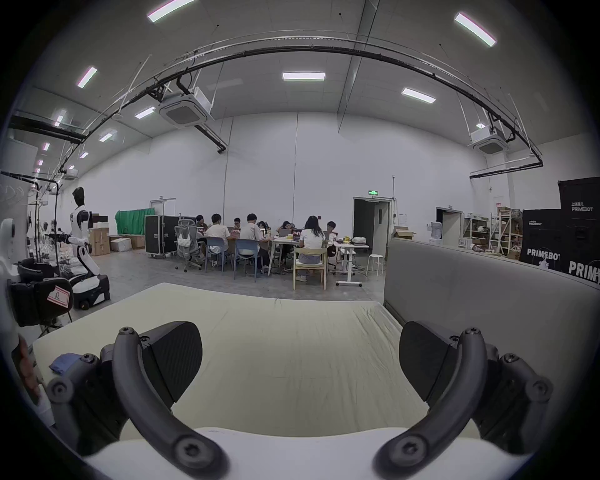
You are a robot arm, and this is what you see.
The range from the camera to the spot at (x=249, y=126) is 19.6 ft.
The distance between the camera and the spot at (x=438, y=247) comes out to 2.2 ft.
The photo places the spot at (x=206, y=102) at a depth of 8.6 ft.
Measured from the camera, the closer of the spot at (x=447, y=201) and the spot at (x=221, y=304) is the spot at (x=221, y=304).
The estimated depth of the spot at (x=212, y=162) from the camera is 20.1 ft.
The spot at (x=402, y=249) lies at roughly 3.3 ft from the camera.
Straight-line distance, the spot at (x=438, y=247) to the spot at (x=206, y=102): 14.3 ft.
